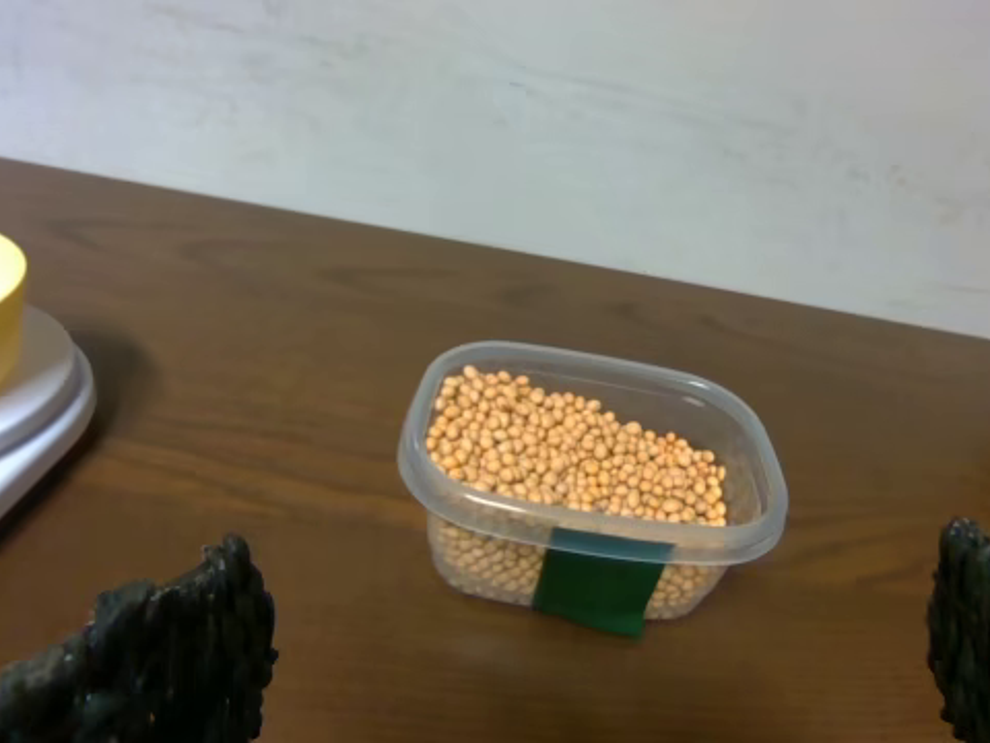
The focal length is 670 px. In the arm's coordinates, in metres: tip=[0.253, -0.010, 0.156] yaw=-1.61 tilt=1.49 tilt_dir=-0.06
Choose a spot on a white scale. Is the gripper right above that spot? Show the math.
White scale: pixel (3, 440)
Spot straight below the gripper: below the picture
Offset right in the picture ≈ -0.214 m
Offset up in the picture ≈ 0.149 m
Picture right, in the arm's axes = (cos(yaw), sin(yaw)) = (cos(-1.61), sin(-1.61)) = (-0.039, -0.999)
Picture up, in the arm's axes = (-sin(yaw), cos(yaw)) = (0.999, -0.039)
Move = offset right · picture right + offset up · picture up = -0.214 · (-0.039, -0.999) + 0.149 · (0.999, -0.039) = (0.157, 0.208) m
Goal = tip + move = (0.253, -0.010) + (0.157, 0.208) = (0.410, 0.198) m
Length of the move = √(0.157² + 0.208²) = 0.261 m
Lined up (within 0.02 m)? 0.261 ≥ 0.02, so no
